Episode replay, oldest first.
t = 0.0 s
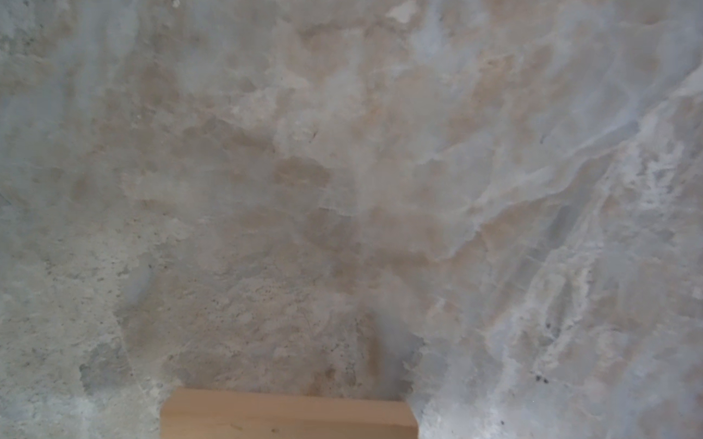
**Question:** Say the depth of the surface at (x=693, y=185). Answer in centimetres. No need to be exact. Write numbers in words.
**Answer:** Twelve centimetres

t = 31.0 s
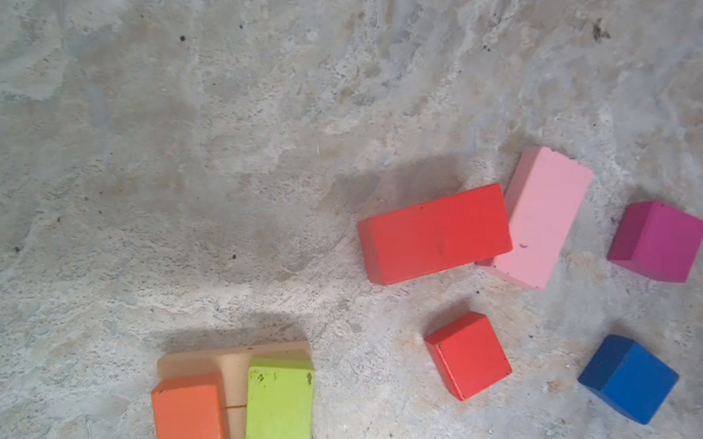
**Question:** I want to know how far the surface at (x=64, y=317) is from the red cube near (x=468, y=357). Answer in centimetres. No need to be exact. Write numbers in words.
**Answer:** Twenty centimetres

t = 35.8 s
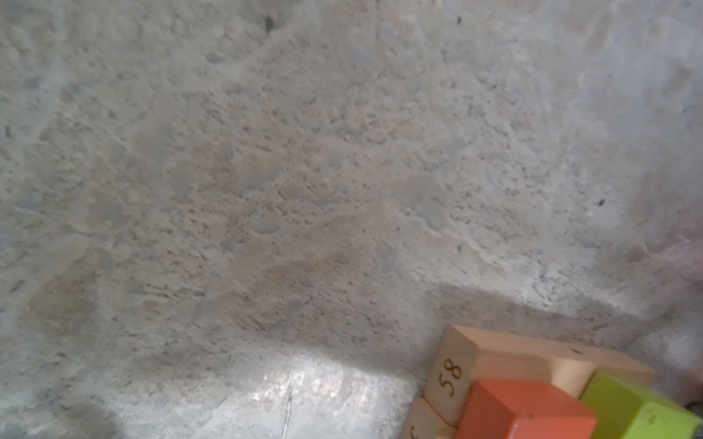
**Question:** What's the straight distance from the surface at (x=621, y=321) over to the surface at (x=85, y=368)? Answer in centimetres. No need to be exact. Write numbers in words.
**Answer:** Seventeen centimetres

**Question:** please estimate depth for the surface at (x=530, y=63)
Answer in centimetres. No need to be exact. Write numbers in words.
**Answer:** Eleven centimetres

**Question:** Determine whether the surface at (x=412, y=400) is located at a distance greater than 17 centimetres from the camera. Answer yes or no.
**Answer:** No

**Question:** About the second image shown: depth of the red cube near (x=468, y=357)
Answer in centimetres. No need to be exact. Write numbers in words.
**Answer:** Eighteen centimetres

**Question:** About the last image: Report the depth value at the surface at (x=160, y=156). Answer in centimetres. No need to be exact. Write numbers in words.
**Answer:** Eight centimetres

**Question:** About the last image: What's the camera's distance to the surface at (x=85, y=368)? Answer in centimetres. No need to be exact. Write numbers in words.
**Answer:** Eight centimetres

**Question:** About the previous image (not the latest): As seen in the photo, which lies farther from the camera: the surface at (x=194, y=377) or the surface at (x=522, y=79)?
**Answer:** The surface at (x=522, y=79)

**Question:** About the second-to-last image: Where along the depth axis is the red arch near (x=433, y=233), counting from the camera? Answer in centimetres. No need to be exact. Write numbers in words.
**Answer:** Seventeen centimetres

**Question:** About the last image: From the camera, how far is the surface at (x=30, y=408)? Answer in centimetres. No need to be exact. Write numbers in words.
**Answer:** Seven centimetres

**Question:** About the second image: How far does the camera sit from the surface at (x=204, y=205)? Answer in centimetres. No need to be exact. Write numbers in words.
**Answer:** Eighteen centimetres

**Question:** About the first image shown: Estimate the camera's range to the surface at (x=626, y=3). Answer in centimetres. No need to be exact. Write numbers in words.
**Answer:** Twelve centimetres

